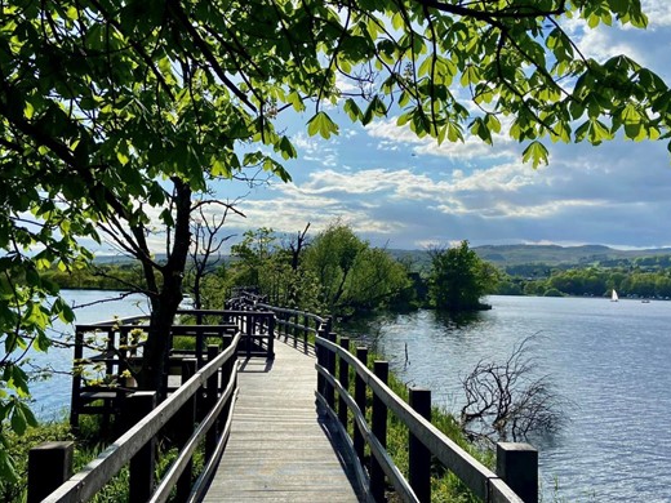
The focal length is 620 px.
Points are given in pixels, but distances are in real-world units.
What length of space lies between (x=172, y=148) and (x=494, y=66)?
2.43 metres

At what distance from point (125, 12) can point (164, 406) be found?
6.93 ft

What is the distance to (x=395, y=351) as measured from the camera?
3559cm

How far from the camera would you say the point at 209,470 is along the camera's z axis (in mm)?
5716

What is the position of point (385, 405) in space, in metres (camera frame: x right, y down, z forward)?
(0.38, 1.19, 4.78)

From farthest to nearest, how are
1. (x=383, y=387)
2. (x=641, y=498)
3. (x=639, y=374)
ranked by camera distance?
(x=639, y=374), (x=641, y=498), (x=383, y=387)

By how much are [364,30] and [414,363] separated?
28.0m

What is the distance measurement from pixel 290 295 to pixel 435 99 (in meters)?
37.5

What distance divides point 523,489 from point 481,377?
87.3ft

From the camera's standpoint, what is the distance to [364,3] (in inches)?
123

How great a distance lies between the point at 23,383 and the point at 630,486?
14.4m

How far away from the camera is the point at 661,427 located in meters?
20.1

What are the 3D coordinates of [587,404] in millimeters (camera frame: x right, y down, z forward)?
(9297, 5640, 22947)

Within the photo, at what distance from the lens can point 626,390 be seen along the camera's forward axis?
26402 mm

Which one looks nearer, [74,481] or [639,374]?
[74,481]

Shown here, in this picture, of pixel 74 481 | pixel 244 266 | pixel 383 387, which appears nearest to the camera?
pixel 74 481

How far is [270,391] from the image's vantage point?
445 inches

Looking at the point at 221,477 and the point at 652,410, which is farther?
the point at 652,410

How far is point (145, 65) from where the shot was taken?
446 centimetres

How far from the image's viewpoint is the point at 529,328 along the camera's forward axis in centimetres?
6389

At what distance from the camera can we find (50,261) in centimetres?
422

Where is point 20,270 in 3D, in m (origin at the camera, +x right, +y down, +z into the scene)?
(-1.60, 0.10, 3.12)

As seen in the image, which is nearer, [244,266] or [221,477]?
[221,477]
